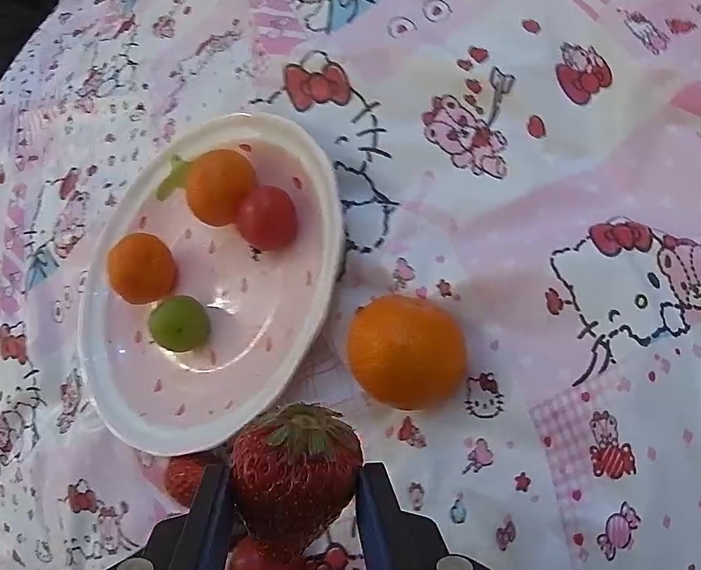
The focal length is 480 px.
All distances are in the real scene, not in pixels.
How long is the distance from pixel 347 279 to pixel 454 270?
52 millimetres

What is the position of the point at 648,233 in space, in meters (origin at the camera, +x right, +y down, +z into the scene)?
(0.105, -0.022, 0.147)

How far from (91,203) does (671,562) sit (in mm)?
411

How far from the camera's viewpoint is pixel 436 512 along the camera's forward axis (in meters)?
0.160

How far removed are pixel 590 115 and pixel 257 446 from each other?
17.7cm

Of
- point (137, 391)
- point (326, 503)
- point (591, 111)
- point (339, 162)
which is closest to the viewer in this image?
point (326, 503)

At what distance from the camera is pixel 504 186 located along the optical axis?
19.1 centimetres

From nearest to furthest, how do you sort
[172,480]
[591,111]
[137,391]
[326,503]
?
1. [326,503]
2. [591,111]
3. [172,480]
4. [137,391]

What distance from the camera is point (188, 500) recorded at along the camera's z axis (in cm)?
20.0

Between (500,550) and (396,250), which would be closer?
(500,550)

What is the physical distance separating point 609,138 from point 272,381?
176mm

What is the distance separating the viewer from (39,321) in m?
0.333

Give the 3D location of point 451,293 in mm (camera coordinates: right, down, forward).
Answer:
(39, 3, 186)

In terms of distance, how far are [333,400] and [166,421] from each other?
10.0cm

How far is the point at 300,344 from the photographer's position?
0.665 feet

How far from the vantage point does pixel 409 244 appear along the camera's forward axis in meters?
0.204

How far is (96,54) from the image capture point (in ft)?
1.511

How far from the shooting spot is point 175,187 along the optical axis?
302 millimetres

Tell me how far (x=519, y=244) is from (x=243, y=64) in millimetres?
223

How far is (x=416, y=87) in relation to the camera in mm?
222

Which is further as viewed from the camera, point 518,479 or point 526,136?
point 526,136

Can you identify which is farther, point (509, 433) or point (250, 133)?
point (250, 133)

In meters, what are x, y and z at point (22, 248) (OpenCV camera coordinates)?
(-0.308, -0.046, 0.385)
